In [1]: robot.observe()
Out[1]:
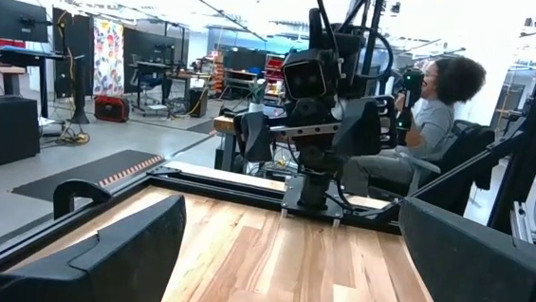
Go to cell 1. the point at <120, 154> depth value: 3314 millimetres
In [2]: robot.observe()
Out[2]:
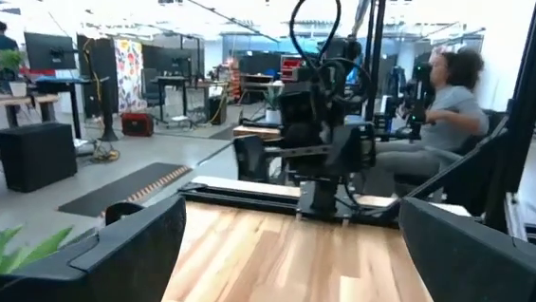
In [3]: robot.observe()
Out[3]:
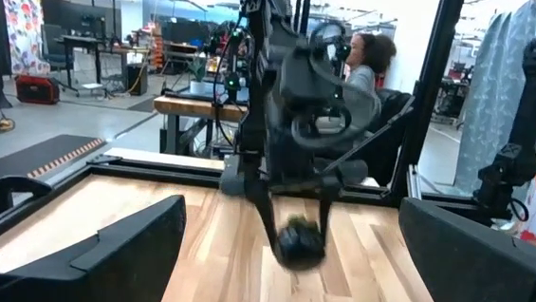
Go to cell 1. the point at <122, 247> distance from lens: 68 millimetres
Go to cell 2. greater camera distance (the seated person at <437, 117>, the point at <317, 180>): the seated person at <437, 117>
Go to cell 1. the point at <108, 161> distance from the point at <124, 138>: 911 millimetres
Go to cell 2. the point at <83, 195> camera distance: 2756 millimetres
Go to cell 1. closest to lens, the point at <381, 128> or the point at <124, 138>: the point at <381, 128>
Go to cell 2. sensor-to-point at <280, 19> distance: 5119 millimetres
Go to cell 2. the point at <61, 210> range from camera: 2464 millimetres
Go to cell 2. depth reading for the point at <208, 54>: 5488 millimetres
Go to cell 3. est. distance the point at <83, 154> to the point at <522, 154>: 3139 millimetres
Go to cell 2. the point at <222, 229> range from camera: 662 millimetres
